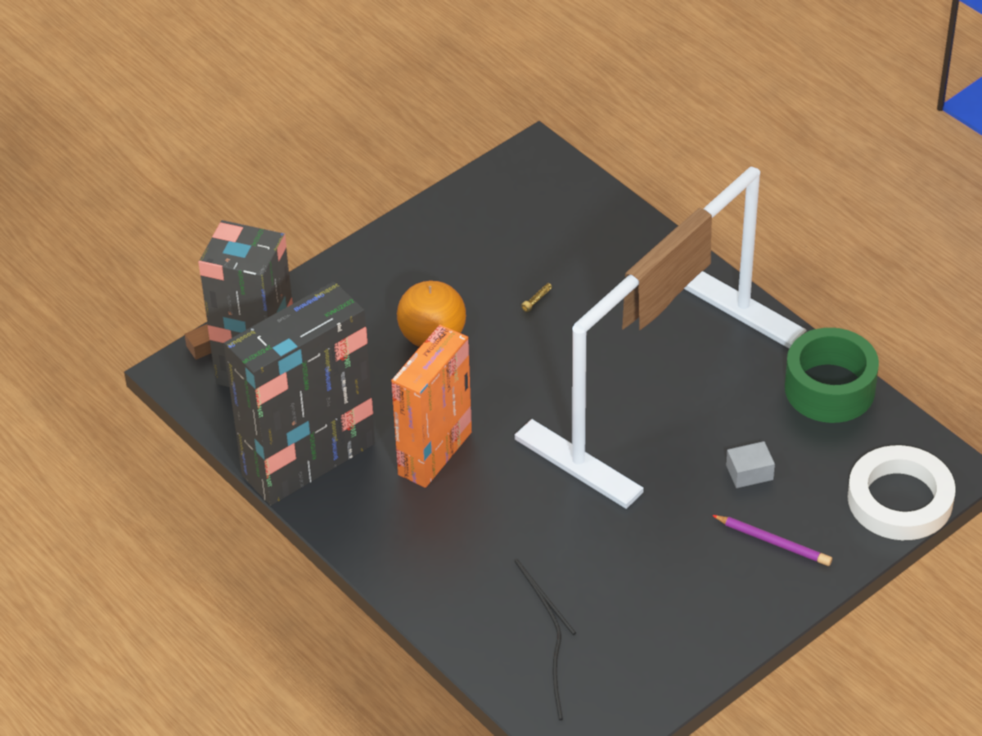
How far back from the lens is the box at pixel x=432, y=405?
Somewhere near 9.4 feet.
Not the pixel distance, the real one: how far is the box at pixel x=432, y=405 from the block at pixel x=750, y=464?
Around 1.2 feet, point to point.
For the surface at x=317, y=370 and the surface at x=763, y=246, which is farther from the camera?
I think the surface at x=763, y=246.
